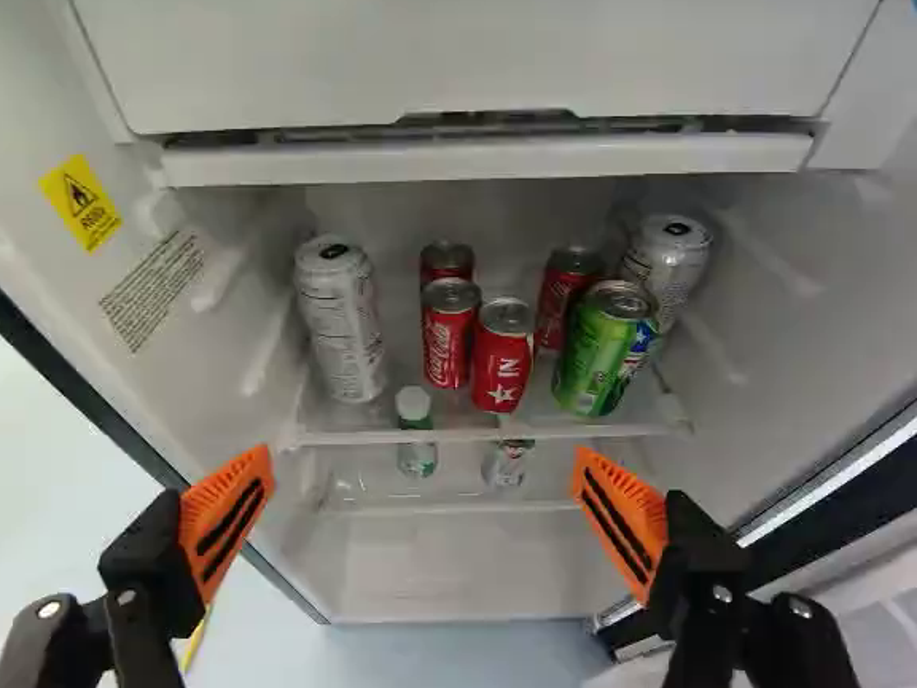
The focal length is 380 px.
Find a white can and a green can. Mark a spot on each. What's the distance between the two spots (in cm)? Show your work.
White can: pixel (335, 285), depth: about 29.0 cm
Green can: pixel (610, 325), depth: about 29.7 cm
Difference across the image: about 21.6 cm
Depth difference = 29.7 - 29.0 = 0.7 cm
Straight-line distance = sqrt(difference across the image^2 + depth difference^2) = sqrt(21.6^2 + 0.7^2) = 21.6 cm
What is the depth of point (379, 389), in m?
0.390
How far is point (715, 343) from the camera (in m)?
0.323
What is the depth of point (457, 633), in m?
0.584
